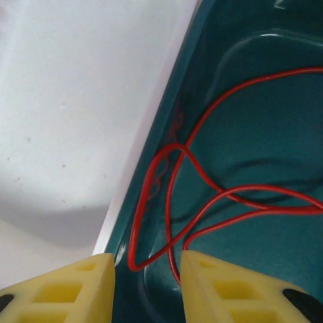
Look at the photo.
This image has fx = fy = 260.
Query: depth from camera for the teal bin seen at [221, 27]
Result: roughly 0.148 m
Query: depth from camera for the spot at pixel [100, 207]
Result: roughly 0.192 m
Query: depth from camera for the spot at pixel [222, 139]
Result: roughly 0.180 m
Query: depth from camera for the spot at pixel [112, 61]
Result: roughly 0.189 m
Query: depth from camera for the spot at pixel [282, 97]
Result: roughly 0.175 m
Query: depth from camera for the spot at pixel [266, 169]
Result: roughly 0.177 m
